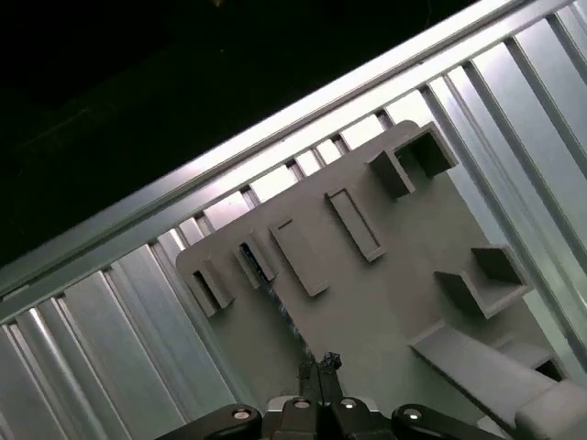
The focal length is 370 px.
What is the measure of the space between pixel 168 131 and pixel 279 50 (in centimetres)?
40.4

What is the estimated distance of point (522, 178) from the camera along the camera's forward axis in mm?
278

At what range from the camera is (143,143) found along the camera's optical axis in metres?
1.041

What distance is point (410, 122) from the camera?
0.271m

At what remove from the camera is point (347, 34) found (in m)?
1.080

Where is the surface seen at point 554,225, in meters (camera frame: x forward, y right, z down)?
(0.277, 0.202, 0.001)

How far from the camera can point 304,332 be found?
10.35 inches

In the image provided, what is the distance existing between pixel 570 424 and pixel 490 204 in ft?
0.592

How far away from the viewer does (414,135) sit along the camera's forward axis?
23.4cm

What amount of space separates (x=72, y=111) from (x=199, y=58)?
396mm

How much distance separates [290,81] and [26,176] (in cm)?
81.0

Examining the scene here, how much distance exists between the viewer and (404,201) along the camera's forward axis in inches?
10.54

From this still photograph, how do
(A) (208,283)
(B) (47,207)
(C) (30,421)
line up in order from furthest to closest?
1. (B) (47,207)
2. (C) (30,421)
3. (A) (208,283)

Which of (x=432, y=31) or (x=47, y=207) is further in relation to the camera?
(x=47, y=207)

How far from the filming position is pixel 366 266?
0.870 feet

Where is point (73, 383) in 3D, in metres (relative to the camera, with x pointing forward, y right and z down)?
(0.262, -0.159, 0.116)

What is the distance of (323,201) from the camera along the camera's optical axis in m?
0.266

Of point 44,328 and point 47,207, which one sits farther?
point 47,207

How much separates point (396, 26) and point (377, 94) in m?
0.979

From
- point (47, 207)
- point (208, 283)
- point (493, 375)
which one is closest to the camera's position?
point (493, 375)

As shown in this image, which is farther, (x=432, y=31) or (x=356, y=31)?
(x=356, y=31)

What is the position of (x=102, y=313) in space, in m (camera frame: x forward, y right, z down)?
(0.265, -0.139, 0.065)

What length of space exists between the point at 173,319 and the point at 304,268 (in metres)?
0.103
